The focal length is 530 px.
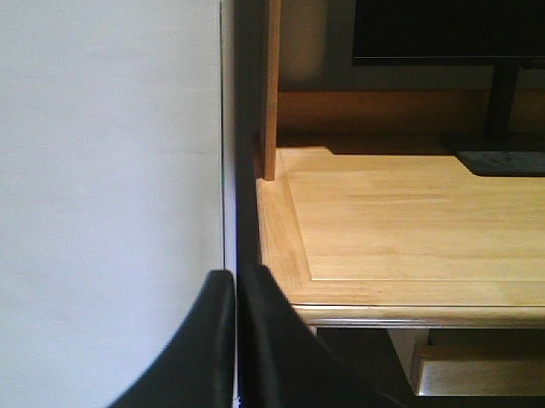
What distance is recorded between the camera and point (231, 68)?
0.712 m

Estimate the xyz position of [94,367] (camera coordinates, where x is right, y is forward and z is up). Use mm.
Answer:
(-299, 897, -274)

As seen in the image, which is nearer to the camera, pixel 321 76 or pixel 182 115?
pixel 182 115

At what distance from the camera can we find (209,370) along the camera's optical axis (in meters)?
0.079

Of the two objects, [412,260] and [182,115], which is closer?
[412,260]

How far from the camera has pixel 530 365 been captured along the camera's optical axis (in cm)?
55.5

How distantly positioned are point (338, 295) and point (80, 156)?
42.6cm

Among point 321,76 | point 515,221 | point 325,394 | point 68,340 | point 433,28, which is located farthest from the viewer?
point 321,76

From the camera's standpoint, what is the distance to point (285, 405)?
0.070 metres

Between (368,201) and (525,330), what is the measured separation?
235 mm

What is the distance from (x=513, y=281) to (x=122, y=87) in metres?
0.516

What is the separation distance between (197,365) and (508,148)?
2.990 ft

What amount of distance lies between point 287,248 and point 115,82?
1.067 feet

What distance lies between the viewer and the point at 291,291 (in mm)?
524

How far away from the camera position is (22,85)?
2.246 ft

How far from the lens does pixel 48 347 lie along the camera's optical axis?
87.2 centimetres

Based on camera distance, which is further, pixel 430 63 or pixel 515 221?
pixel 430 63

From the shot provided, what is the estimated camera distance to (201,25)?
67.0cm

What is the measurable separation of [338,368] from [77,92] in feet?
2.279

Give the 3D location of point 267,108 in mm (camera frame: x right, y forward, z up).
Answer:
(-7, 726, 130)

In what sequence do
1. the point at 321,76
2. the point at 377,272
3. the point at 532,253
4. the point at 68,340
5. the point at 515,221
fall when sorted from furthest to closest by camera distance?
the point at 321,76
the point at 68,340
the point at 515,221
the point at 532,253
the point at 377,272

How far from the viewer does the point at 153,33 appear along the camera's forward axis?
2.200 ft

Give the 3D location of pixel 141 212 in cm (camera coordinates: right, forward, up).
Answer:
(-19.4, 78.2, -1.2)
